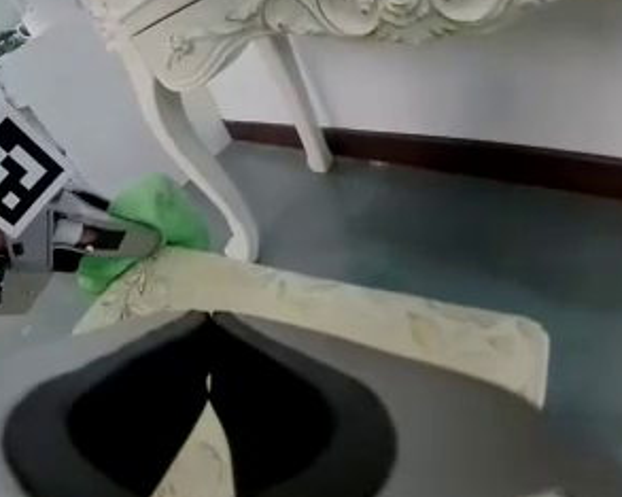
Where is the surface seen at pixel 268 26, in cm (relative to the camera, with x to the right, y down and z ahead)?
(-2.8, -19.6, 24.1)

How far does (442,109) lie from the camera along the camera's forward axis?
2.308ft

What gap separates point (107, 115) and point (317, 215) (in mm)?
772

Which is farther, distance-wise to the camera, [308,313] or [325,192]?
[325,192]

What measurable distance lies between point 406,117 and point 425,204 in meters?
0.217

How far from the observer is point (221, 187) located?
0.647 m

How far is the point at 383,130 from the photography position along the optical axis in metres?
0.847

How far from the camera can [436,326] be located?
19.2cm

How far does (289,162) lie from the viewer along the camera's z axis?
107.6cm

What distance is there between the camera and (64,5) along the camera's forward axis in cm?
96.6

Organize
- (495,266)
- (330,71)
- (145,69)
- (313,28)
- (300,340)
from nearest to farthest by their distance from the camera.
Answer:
(300,340) < (313,28) < (145,69) < (495,266) < (330,71)

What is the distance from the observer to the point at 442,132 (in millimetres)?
756

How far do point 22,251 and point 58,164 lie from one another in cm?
6.7

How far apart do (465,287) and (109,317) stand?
0.627 metres

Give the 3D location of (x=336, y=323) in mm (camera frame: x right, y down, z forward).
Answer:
(16, 46, 207)

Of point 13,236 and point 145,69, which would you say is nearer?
point 13,236

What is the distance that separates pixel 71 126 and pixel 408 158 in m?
1.040

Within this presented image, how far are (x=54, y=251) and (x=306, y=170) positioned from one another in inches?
34.25

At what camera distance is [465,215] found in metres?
0.749

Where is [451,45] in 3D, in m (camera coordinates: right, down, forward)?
(0.308, -0.379, 0.569)

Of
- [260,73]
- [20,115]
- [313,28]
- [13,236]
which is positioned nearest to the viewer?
[20,115]

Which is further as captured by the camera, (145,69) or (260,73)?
(260,73)

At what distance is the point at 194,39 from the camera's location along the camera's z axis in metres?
0.282
